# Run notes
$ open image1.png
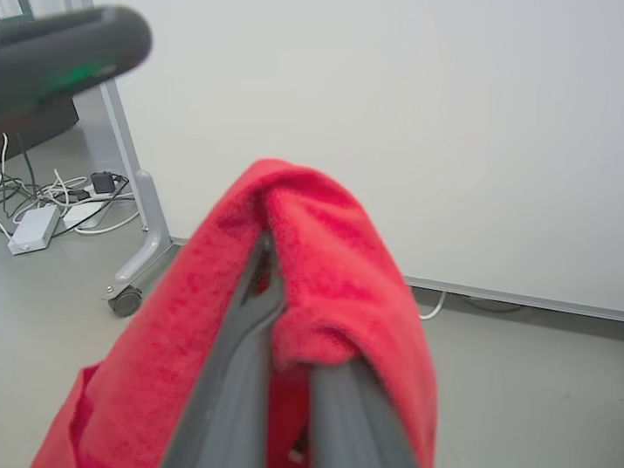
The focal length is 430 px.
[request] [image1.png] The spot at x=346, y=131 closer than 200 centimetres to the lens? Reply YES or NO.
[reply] YES
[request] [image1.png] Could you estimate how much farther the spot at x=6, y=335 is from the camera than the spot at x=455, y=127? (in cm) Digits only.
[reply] 22.9
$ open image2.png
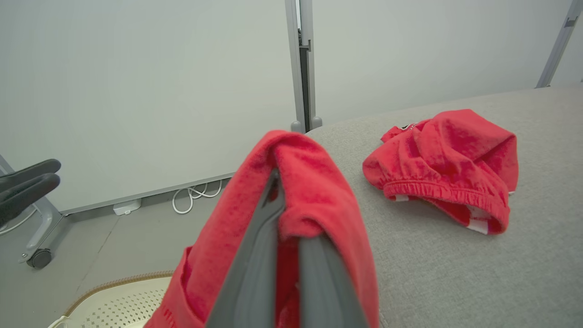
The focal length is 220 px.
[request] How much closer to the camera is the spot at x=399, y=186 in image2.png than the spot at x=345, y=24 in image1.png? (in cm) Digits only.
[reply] 34.5
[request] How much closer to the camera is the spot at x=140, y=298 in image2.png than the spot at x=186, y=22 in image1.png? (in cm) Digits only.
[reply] 17.7
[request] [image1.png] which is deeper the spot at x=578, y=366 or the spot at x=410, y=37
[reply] spot at x=578, y=366
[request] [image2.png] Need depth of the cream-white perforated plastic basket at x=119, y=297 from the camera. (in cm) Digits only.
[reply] 47.1
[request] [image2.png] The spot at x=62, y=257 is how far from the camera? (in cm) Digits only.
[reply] 71.8
